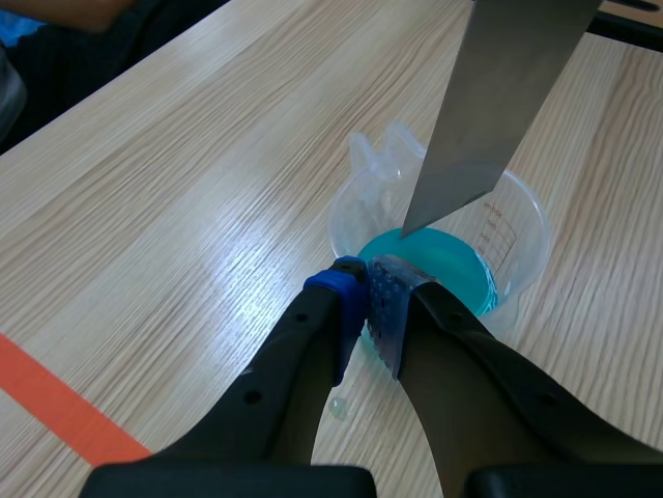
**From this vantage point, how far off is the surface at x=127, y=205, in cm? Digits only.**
29.0

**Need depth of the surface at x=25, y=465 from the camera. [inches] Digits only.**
7.9

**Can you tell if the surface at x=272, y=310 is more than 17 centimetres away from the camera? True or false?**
true

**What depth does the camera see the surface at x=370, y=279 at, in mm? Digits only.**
121

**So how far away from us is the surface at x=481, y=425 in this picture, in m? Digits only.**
0.074

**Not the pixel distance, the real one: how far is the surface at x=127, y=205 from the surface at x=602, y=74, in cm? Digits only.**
43.2

